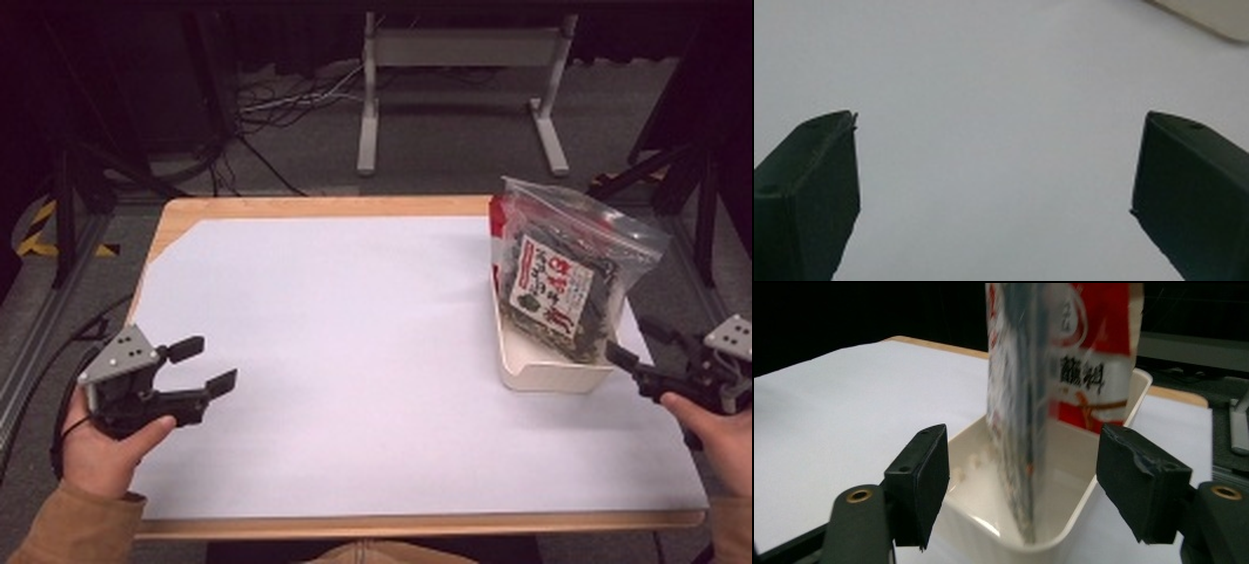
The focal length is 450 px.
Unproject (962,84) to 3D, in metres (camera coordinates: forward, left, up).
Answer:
(0.330, 0.029, 0.041)

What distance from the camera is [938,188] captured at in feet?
0.851

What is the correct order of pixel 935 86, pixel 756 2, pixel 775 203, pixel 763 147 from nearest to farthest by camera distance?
pixel 775 203 → pixel 763 147 → pixel 935 86 → pixel 756 2

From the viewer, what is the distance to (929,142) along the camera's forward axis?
0.933 feet

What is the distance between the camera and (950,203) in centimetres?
25.3

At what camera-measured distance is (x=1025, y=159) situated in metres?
0.285

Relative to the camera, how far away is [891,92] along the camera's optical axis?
315 mm

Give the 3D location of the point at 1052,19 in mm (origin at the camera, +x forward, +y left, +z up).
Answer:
(413, -45, 107)

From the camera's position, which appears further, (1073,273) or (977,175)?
(977,175)

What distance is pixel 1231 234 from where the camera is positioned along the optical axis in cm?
7.8

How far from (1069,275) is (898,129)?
13.9 cm

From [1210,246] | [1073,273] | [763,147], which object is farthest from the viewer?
[763,147]

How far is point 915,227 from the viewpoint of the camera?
238 mm

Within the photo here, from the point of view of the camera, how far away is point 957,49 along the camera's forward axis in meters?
0.360

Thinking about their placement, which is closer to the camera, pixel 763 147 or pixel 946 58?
pixel 763 147

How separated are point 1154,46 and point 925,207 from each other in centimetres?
25.6

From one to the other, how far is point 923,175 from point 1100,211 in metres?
0.105

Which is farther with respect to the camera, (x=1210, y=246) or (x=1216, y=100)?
(x=1216, y=100)

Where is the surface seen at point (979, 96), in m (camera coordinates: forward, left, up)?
(0.322, 0.016, 0.031)

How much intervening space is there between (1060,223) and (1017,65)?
0.485ft

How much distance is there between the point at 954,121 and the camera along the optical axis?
0.301m

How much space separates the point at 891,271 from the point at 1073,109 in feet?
0.569

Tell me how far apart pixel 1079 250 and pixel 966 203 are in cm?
6.7
